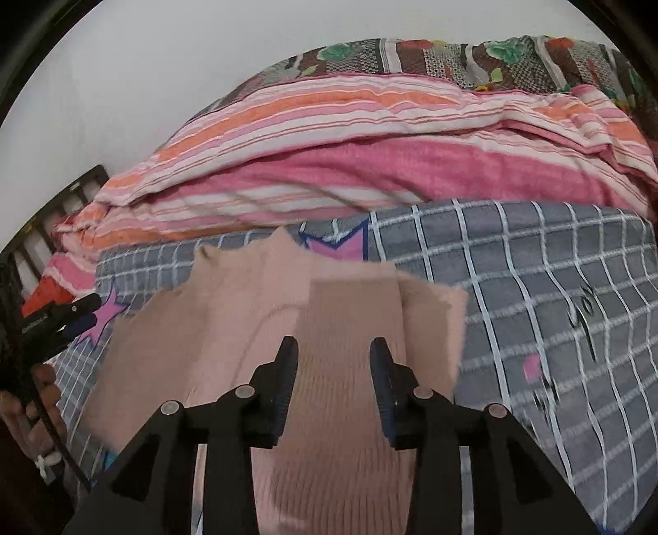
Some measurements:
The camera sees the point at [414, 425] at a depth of 68 mm.
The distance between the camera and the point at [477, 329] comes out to 179 mm.
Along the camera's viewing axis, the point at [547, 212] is 176 mm out.
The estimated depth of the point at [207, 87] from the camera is 425 mm.
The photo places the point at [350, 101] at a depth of 233 mm.
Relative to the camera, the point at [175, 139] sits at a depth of 320 mm.
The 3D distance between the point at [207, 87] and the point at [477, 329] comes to 705 mm.
